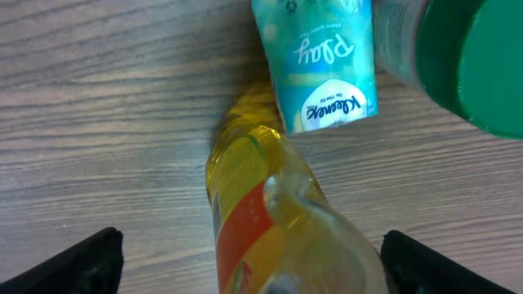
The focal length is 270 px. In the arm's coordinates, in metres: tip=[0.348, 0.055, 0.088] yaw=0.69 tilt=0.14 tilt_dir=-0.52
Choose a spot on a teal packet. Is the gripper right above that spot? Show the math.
Teal packet: at (315, 31)
Going straight down, the gripper lands at: (253, 129)
Gap right in the picture: about 0.028 m
Gap up in the picture: about 0.060 m
Picture right, in the arm's axes = (cos(yaw), sin(yaw)) = (cos(0.69), sin(0.69)) = (0.771, 0.637)
Picture up, in the arm's axes = (-sin(yaw), cos(yaw)) = (-0.637, 0.771)
Move = gap right * picture right + gap up * picture up = 0.028 * (0.771, 0.637) + 0.060 * (-0.637, 0.771) = (-0.017, 0.064) m
New position = tip + move = (0.348, 0.055) + (-0.017, 0.064) = (0.331, 0.119) m
Distance to move = sqrt((-0.017)^2 + 0.064^2) = 0.066 m
Lined up (within 0.02 m)? 0.066 >= 0.02, so no
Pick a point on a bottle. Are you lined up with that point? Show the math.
Bottle: at (449, 41)
Going straight down, the gripper lands at: (253, 129)
Gap right in the picture: about 0.051 m
Gap up in the picture: about 0.067 m
Picture right, in the arm's axes = (cos(yaw), sin(yaw)) = (cos(0.69), sin(0.69)) = (0.771, 0.637)
Picture up, in the arm's axes = (-sin(yaw), cos(yaw)) = (-0.637, 0.771)
Move = gap right * picture right + gap up * picture up = 0.051 * (0.771, 0.637) + 0.067 * (-0.637, 0.771) = (-0.003, 0.084) m
New position = tip + move = (0.348, 0.055) + (-0.003, 0.084) = (0.345, 0.139) m
Distance to move = sqrt((-0.003)^2 + 0.084^2) = 0.084 m
Lined up (within 0.02 m)? 0.084 >= 0.02, so no
